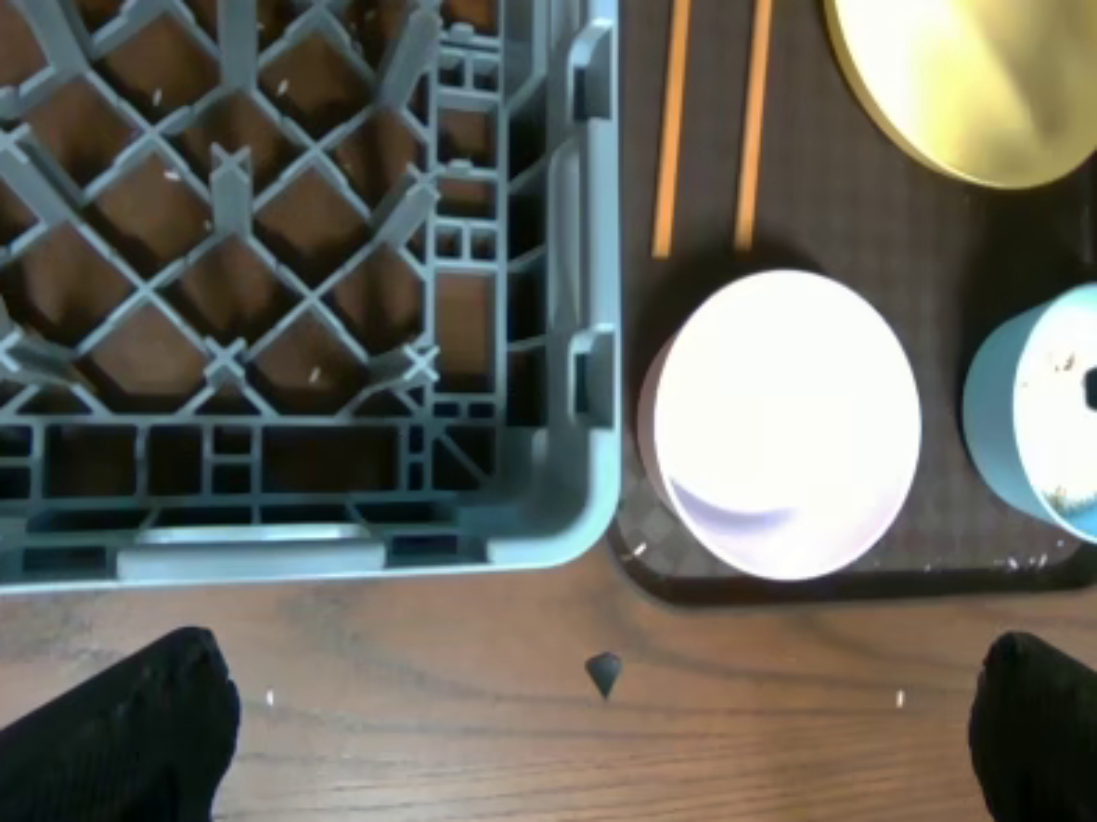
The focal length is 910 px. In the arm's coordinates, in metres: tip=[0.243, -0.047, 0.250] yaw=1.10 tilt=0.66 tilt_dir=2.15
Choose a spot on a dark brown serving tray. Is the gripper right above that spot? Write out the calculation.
Dark brown serving tray: pixel (959, 252)
Spot straight below the gripper: (368, 543)
Gap right in the image ≈ 0.292 m
Gap up in the image ≈ 0.127 m
Image right, in the arm's axes = (cos(yaw), sin(yaw)) = (cos(1.10), sin(1.10)) = (0.454, 0.891)
Image up, in the arm's axes = (-sin(yaw), cos(yaw)) = (-0.891, 0.454)
Move = gap right × image right + gap up × image up = 0.292 × (0.454, 0.891) + 0.127 × (-0.891, 0.454) = (0.019, 0.318) m
New position = tip + move = (0.243, -0.047) + (0.019, 0.318) = (0.262, 0.271) m
Length of the move = √(0.019² + 0.318²) = 0.319 m
Lined up (within 0.02 m)? 0.319 ≥ 0.02, so no
